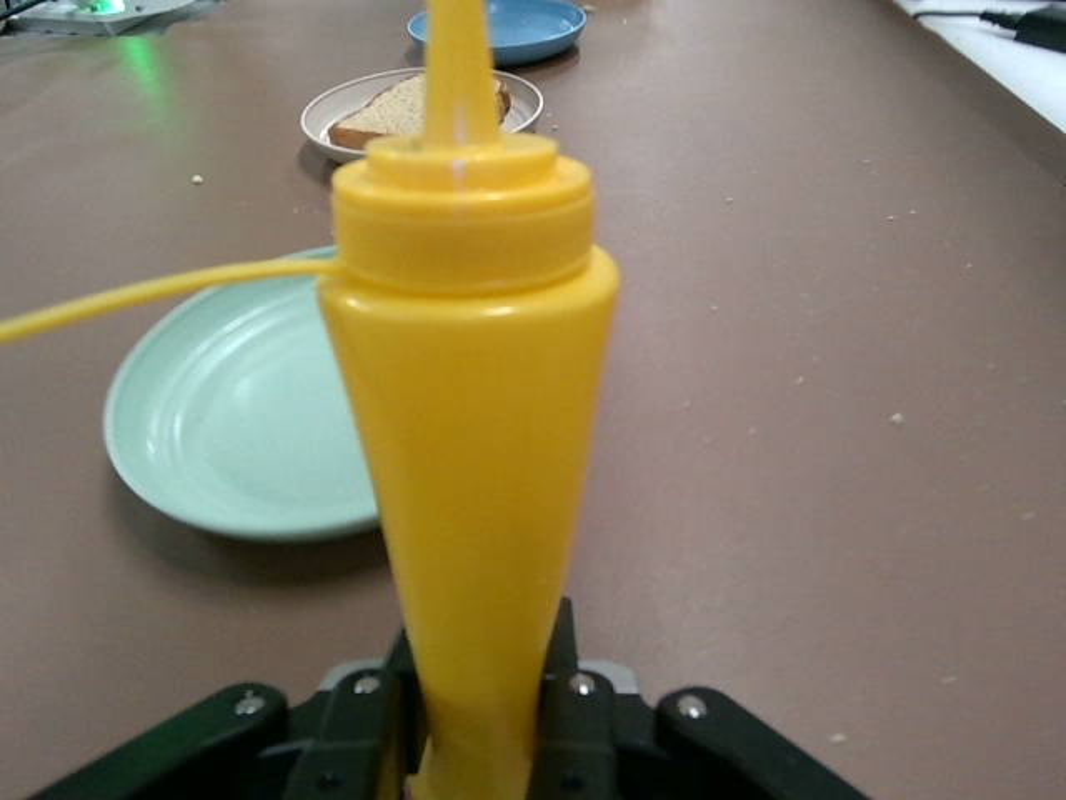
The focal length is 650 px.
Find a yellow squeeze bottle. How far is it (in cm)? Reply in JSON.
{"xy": [468, 300], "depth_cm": 8.3}
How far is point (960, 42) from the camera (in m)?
0.704
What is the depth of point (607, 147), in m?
0.526
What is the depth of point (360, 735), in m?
0.098
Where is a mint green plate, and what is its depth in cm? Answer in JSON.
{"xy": [227, 417], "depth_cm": 30.1}
